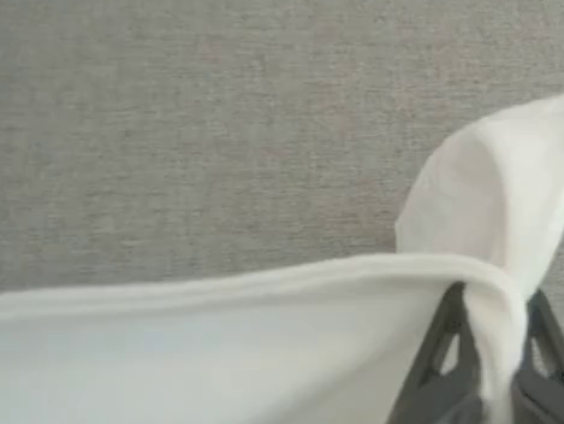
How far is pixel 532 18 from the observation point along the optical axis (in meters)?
0.223

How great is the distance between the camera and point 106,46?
0.228m

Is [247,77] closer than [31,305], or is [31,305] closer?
[31,305]

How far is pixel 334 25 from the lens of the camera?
0.226 m

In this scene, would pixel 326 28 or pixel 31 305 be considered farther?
pixel 326 28

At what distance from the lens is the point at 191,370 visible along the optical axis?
186mm

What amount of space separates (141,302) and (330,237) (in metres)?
0.058

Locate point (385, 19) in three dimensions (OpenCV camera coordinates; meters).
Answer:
(0.038, -0.072, 0.226)

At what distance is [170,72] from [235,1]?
1.46 inches

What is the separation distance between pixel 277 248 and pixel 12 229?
75 mm

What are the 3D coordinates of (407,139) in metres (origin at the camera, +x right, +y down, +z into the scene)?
(0.043, -0.026, 0.207)

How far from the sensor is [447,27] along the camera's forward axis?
0.224 meters

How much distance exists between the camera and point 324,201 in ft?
0.655

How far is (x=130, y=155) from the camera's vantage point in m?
0.210

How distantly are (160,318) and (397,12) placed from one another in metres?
0.137

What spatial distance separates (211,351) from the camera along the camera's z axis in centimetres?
18.5

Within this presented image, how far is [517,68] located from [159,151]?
0.425ft

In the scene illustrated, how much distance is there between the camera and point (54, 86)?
0.730 feet

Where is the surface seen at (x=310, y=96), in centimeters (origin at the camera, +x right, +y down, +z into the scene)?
(1.1, -4.0, 21.5)

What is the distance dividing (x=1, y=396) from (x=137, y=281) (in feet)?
0.155

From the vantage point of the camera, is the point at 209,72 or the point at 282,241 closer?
the point at 282,241
